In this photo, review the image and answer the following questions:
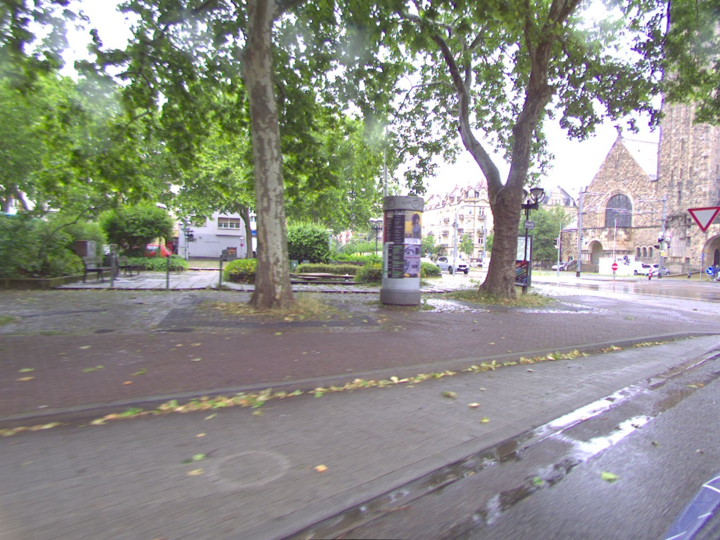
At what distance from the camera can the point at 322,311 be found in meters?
9.53

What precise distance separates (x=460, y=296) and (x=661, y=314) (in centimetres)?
539

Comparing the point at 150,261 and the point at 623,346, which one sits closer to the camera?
the point at 623,346

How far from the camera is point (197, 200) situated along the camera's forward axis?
161 ft

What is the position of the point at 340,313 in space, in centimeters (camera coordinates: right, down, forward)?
(-41, 89, 950)

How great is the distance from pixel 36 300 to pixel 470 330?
388 inches

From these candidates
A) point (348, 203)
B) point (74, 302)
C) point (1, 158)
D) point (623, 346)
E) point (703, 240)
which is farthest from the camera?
point (703, 240)

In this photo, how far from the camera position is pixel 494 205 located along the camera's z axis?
45.4 ft

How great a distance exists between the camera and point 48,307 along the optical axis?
9.29 metres

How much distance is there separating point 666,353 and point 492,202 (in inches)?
293

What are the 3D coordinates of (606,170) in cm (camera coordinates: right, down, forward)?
(4009, -1555, 7260)

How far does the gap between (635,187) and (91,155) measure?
73.4m

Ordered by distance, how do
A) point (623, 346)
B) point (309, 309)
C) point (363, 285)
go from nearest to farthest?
point (623, 346) → point (309, 309) → point (363, 285)

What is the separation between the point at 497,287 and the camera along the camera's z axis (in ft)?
46.1

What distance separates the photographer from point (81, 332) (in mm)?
6919

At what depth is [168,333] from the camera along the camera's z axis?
7.08m

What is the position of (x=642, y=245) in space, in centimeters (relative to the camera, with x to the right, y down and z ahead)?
(4175, -355, 6617)

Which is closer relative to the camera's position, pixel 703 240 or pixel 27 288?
pixel 27 288

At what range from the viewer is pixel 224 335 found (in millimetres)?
7185

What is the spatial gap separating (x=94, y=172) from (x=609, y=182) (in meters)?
76.0

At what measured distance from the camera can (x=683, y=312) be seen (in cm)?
1274

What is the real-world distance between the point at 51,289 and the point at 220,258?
15.2 feet

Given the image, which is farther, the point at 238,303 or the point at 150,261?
the point at 150,261
